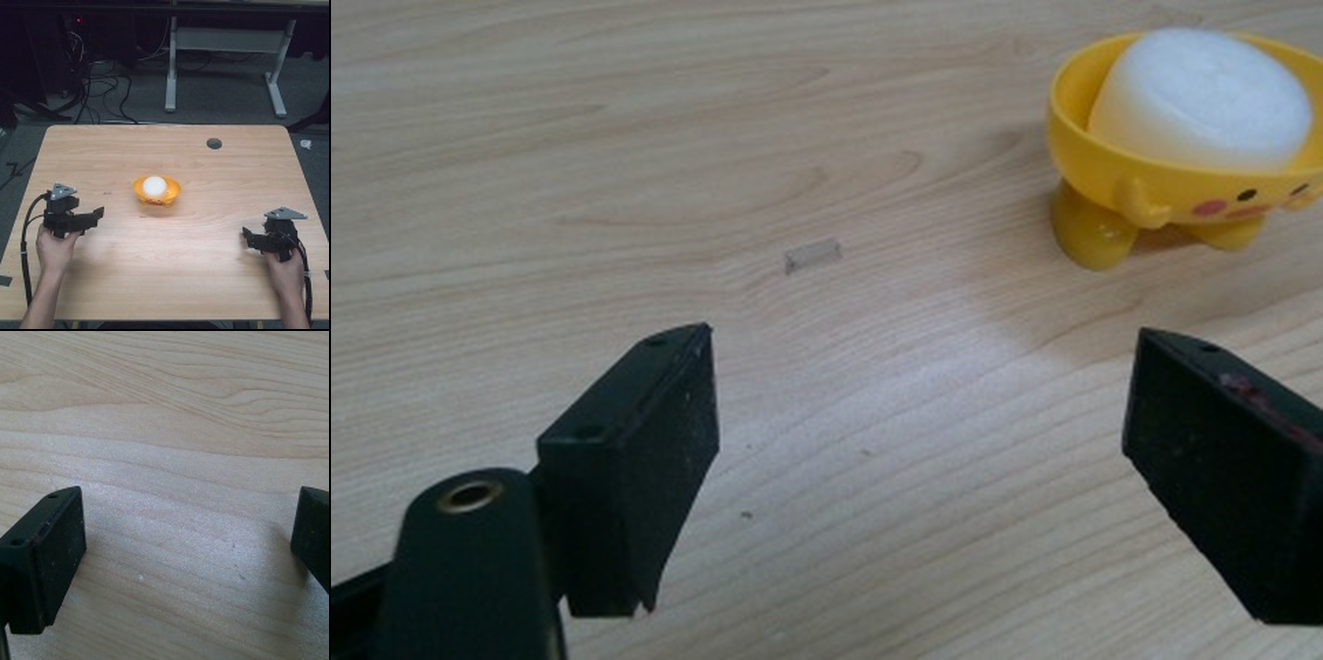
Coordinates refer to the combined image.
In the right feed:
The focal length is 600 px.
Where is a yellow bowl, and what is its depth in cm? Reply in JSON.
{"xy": [1101, 174], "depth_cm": 19.0}
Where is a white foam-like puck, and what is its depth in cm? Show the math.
Location: (1203, 94)
Opposite edges: (1107, 76), (1309, 126)
Span in pixels = √((1309 − 1107)² + (126 − 76)²) = 208 px
Actual span ≈ 6.5 cm
Depth = focal length × actual span ÷ span in pixels = 600 × 6.5 ÷ 208 = 18.8 cm
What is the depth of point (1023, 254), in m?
0.228
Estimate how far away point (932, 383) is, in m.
0.193
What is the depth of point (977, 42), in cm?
30.0
